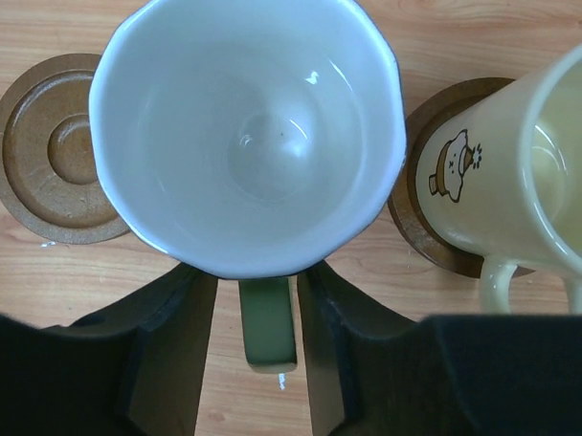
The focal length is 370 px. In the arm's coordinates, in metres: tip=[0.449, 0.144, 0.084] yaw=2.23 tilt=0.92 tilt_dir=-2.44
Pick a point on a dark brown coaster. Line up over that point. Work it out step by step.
Dark brown coaster: pixel (42, 170)
Where the gripper would land: (256, 252)
Gap right in the picture ~ -0.131 m
Gap up in the picture ~ 0.042 m
Picture right, in the arm's axes = (cos(yaw), sin(yaw)) = (cos(2.23), sin(2.23)) = (-0.612, 0.790)
Picture up, in the arm's axes = (-sin(yaw), cos(yaw)) = (-0.790, -0.612)
Move = gap right * picture right + gap up * picture up = -0.131 * (-0.612, 0.790) + 0.042 * (-0.790, -0.612) = (0.047, -0.129) m
New position = tip + move = (0.449, 0.144) + (0.047, -0.129) = (0.496, 0.015) m
Length of the move = sqrt(0.047**2 + (-0.129)**2) = 0.137 m
Lined up already (within 0.02 m)? 0.137 >= 0.02, so no
